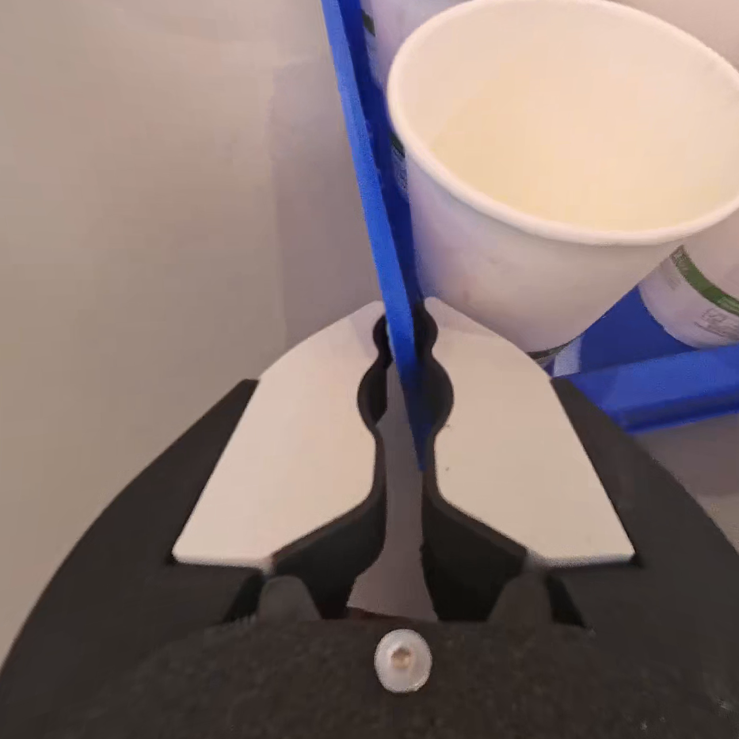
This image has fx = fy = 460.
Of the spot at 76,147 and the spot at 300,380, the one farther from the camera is the spot at 76,147.
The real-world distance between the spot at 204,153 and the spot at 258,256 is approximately 7.9 centimetres.
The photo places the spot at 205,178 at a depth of 24.7 centimetres.
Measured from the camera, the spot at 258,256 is 22.4 centimetres away.
